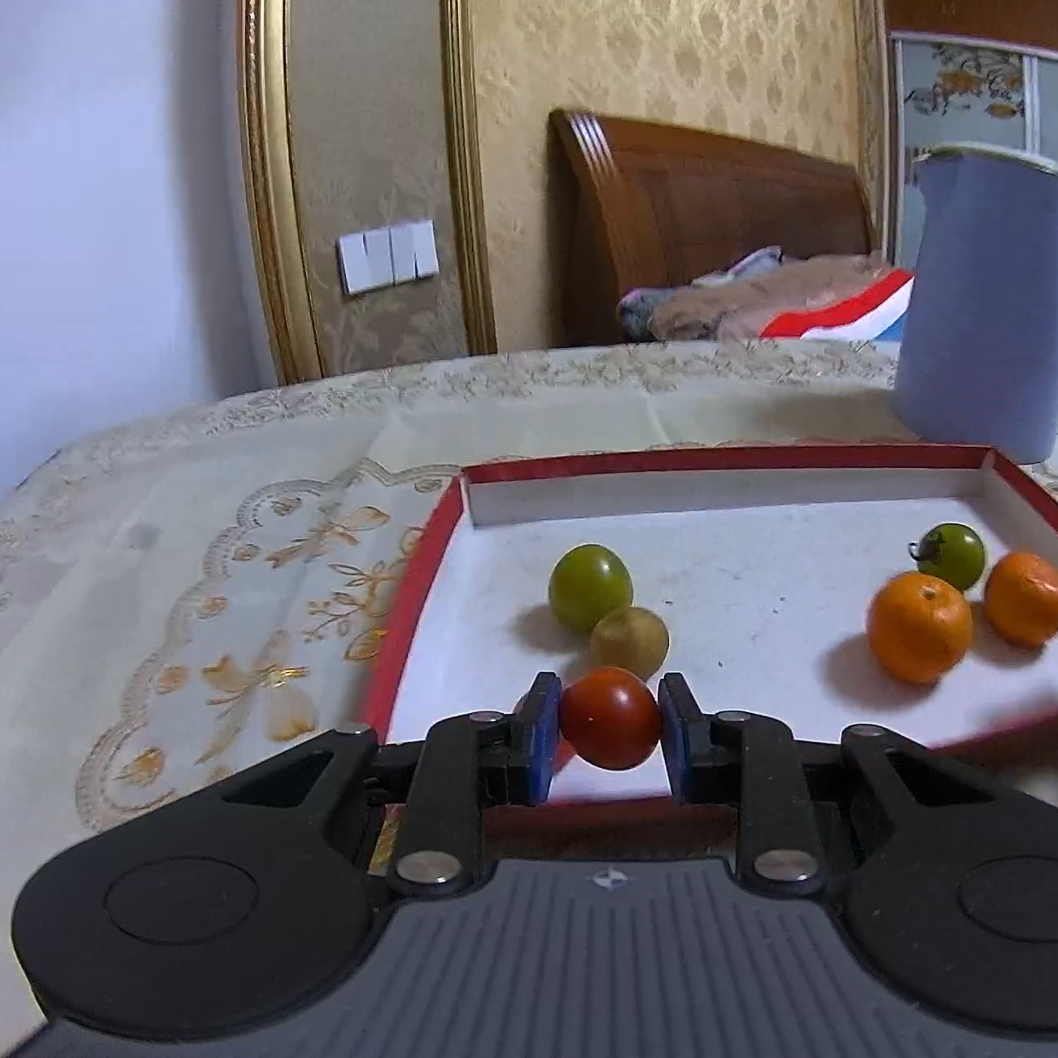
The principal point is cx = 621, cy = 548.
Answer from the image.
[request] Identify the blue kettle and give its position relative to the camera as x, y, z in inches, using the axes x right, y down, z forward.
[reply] (10.8, -5.8, 13.7)
